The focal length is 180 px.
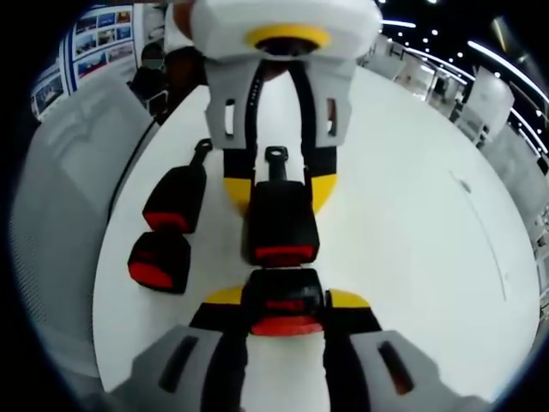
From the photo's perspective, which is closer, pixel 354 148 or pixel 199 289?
pixel 199 289

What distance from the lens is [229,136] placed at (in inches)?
4.35

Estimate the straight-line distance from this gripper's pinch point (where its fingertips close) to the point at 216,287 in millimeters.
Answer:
54

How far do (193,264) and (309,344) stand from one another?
113 mm

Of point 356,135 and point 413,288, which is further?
point 356,135

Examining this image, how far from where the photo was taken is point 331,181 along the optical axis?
0.132 metres

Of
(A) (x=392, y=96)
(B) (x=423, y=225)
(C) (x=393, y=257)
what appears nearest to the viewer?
(C) (x=393, y=257)

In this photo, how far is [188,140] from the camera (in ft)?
0.811

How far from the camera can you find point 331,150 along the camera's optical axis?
0.119 m

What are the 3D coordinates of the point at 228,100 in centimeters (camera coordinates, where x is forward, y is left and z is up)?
(9.4, 3.2, 6.8)

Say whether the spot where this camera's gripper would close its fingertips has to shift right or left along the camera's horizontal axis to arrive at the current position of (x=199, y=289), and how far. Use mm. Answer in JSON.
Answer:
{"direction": "left", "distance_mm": 69}

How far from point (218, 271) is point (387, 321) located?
0.490ft

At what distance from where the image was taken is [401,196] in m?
0.194

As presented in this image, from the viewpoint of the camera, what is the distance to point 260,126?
26.9cm

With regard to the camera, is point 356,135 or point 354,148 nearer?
point 354,148

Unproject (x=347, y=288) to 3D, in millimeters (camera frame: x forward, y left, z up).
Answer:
(131, -55, -64)

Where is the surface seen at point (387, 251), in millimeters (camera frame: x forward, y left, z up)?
(150, -104, -40)

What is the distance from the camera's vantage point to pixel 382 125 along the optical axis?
1.031 feet

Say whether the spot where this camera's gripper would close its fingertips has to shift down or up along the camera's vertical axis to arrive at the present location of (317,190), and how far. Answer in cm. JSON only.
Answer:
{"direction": "up", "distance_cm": 7.7}

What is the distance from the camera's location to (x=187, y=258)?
13.1 centimetres

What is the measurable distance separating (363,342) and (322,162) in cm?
11.2

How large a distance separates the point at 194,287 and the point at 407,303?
0.187m

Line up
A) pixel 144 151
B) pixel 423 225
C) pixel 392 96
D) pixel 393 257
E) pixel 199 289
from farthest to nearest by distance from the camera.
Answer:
pixel 392 96, pixel 144 151, pixel 423 225, pixel 393 257, pixel 199 289

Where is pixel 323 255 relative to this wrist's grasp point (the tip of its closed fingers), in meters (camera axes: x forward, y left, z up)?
(0.023, -0.033, 0.024)

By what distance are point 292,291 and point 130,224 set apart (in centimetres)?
18.9

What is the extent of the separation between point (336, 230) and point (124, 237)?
0.227 metres

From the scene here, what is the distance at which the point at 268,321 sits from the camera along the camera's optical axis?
3.73 inches
